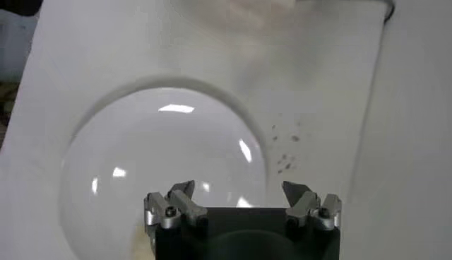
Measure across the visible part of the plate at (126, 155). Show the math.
Physical size ~ 30.5 cm
Edge pixels: (60, 203), (249, 129)
Size in pixels = sqrt((249 - 60)**2 + (203 - 129)**2) = 203 px
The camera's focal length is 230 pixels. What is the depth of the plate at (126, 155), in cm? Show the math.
Distance = focal length * physical size / size in pixels = 230 * 30.5 / 203 = 34.6 cm
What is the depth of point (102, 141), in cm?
34.8
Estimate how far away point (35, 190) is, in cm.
34.1
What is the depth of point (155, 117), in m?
0.369
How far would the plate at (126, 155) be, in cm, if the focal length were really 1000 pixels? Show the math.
Distance = focal length * physical size / size in pixels = 1000 * 30.5 / 203 = 150.2 cm
